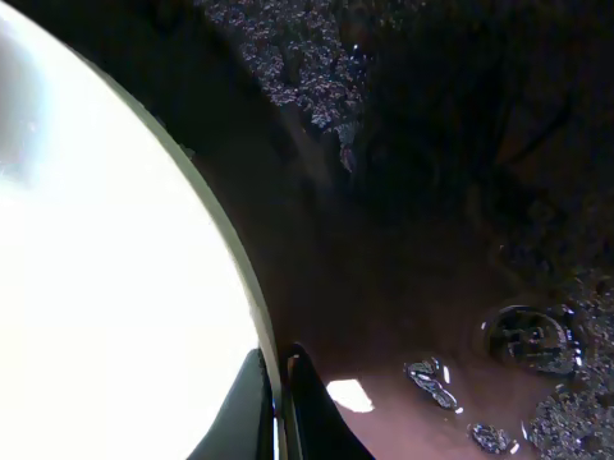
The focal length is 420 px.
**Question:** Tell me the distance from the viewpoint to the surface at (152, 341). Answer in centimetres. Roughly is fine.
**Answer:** Depth: 10 cm.

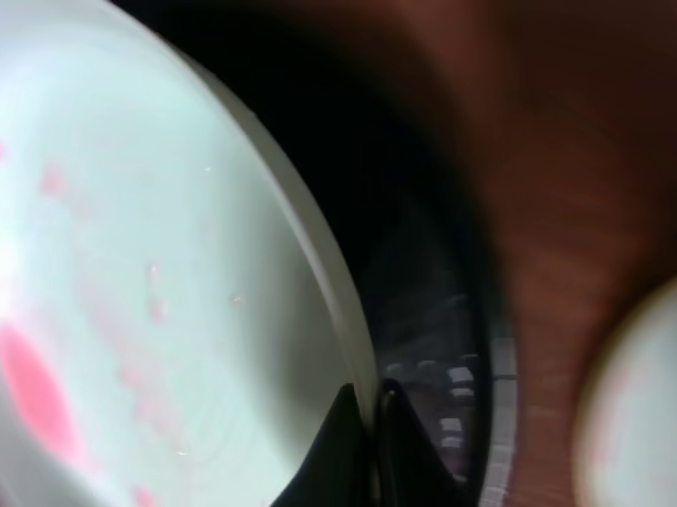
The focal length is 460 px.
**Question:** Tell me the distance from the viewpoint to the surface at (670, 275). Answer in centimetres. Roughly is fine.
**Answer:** Depth: 22 cm.

